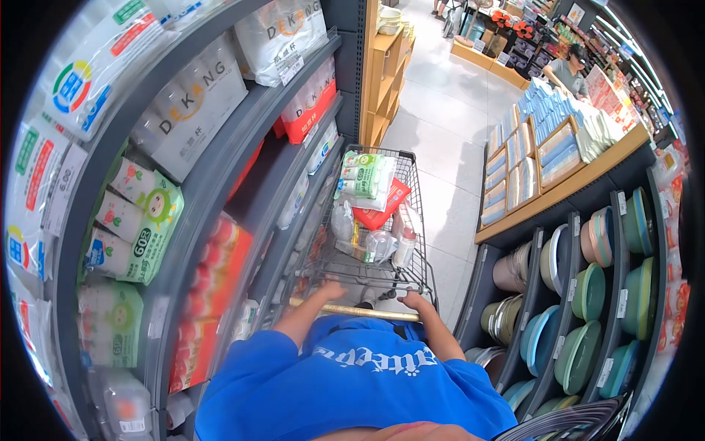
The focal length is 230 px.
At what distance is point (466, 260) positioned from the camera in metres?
1.717

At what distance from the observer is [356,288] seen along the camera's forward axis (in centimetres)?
161.6

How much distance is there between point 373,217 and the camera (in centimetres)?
115.3

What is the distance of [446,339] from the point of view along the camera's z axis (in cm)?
49.1

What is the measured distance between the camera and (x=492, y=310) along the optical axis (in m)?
1.279

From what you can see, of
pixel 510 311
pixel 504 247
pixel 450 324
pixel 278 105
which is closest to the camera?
pixel 278 105

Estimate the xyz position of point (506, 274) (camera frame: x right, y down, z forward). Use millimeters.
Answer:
(1128, 327, 1333)

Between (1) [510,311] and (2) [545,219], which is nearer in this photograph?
(2) [545,219]

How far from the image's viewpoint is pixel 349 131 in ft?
3.646

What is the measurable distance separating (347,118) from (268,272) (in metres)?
0.813

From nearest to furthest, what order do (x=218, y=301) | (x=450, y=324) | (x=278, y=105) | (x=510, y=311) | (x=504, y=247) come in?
(x=278, y=105) → (x=218, y=301) → (x=510, y=311) → (x=504, y=247) → (x=450, y=324)

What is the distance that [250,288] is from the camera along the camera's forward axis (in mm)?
944

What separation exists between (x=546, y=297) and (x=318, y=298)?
1.194m

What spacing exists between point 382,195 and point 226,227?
0.765 meters

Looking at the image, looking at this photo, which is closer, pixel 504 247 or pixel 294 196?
pixel 294 196

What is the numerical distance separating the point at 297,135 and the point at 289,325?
1.989ft

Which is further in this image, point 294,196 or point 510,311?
point 510,311

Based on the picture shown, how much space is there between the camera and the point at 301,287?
54.19 inches

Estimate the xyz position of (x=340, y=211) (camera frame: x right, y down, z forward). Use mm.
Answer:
(-52, -88, 1115)

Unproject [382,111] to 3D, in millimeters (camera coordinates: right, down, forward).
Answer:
(222, -809, 1400)

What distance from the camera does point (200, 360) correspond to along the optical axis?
513mm

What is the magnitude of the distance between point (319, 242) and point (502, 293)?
150.0cm

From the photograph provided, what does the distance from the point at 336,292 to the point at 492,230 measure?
1.347 meters
